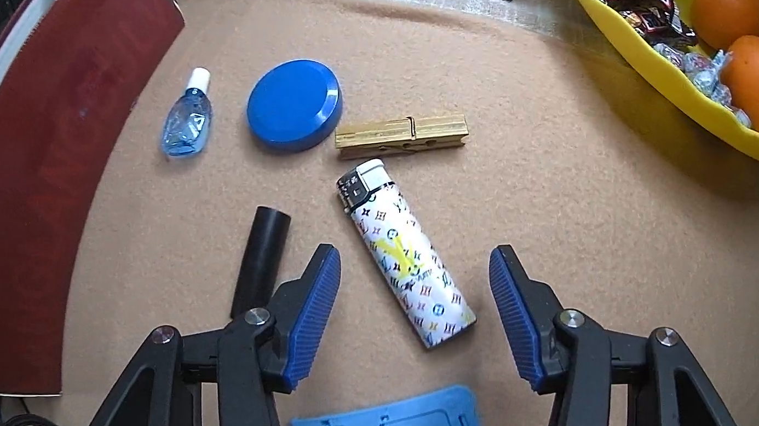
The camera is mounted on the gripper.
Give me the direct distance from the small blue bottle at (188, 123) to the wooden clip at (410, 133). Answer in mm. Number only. 122
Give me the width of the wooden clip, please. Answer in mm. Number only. 16
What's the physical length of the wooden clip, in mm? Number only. 60
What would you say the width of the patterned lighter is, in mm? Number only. 22
